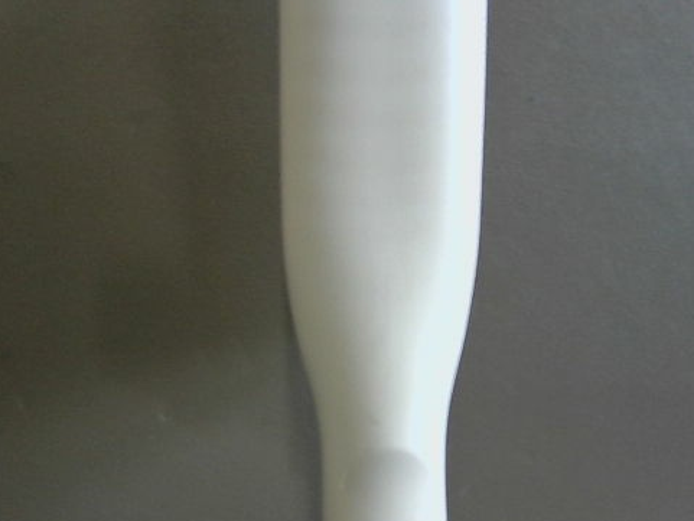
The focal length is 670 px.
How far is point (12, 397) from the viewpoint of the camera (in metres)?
0.21

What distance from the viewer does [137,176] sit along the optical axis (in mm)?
200

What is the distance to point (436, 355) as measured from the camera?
108 millimetres

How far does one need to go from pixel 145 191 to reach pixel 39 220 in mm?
34

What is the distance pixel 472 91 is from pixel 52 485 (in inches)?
7.13

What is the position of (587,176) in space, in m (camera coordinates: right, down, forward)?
(0.070, -0.024, 0.197)

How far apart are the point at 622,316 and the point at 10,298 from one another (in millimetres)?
185

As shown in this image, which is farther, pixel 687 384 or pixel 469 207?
pixel 687 384

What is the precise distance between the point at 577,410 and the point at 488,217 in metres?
0.06

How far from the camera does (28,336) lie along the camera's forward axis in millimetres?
205

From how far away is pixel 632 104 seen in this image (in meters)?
0.19

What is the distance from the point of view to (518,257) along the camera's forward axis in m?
0.20

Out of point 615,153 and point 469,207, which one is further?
point 615,153

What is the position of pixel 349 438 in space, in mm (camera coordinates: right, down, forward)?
(0, 28, 107)

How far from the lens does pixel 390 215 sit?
10.3 centimetres

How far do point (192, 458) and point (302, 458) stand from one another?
0.03 meters

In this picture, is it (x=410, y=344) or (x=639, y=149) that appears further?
(x=639, y=149)

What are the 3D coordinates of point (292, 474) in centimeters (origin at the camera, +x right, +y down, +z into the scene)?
(-1.7, 6.6, 20.8)

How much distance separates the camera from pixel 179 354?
0.20 metres

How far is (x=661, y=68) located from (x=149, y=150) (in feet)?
0.50

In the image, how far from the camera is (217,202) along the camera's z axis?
0.657ft
